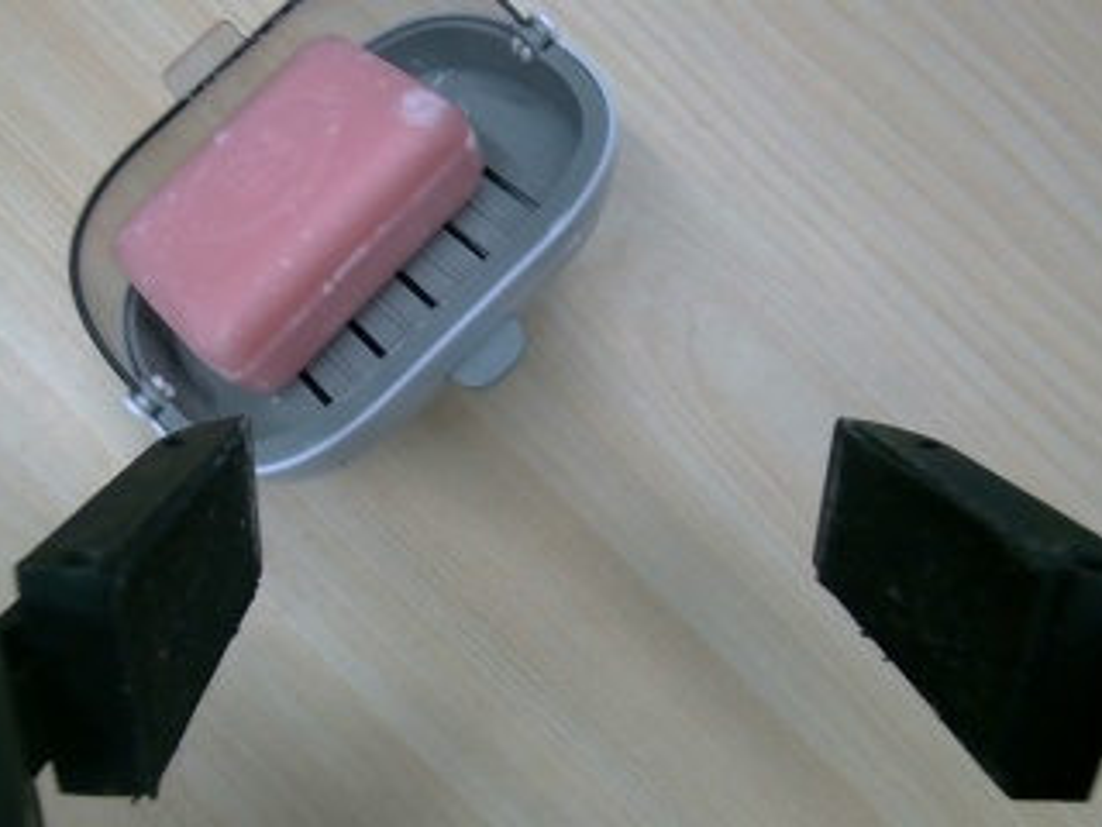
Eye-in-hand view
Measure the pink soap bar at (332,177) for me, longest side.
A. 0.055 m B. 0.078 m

B

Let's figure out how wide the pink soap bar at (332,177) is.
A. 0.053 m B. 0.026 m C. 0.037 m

A

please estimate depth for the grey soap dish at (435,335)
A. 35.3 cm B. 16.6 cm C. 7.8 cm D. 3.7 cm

B

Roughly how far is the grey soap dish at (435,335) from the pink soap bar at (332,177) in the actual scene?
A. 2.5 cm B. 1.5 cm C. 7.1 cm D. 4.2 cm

D

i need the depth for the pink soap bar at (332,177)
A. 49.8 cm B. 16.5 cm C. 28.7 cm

B

